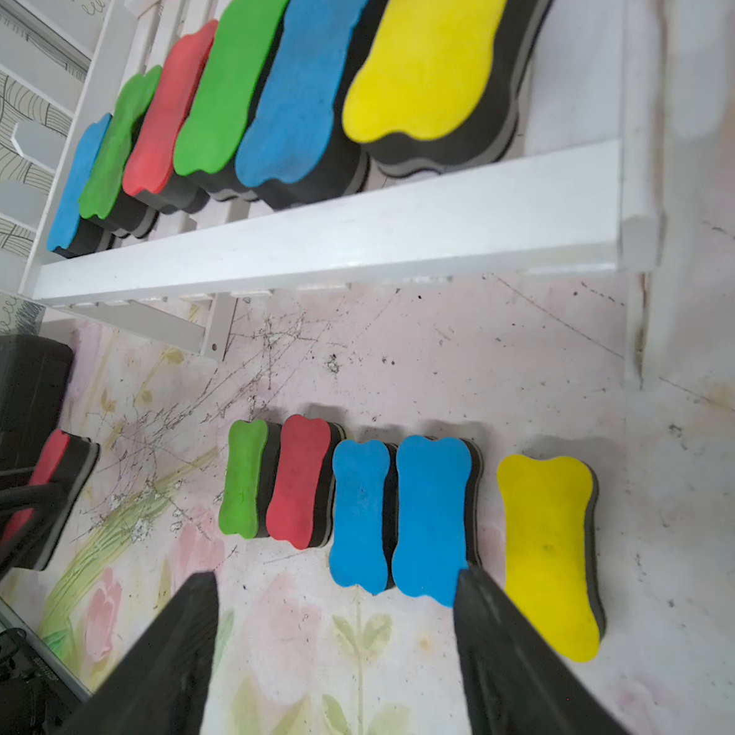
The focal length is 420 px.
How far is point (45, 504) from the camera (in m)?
0.23
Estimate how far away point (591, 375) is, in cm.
19.4
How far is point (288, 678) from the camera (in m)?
0.25
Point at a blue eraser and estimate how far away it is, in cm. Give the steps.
Position in the image: (66, 223)
Edges: (57, 248), (98, 120)
Size in the image = sqrt((98 - 57)^2 + (248 - 120)^2) = 134 px
Actual size ≈ 6.8 cm
Depth = focal length * actual size / size in the image = 420 * 6.8 / 134 = 21.3 cm
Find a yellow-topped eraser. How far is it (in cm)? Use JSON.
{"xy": [550, 490], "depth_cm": 17.5}
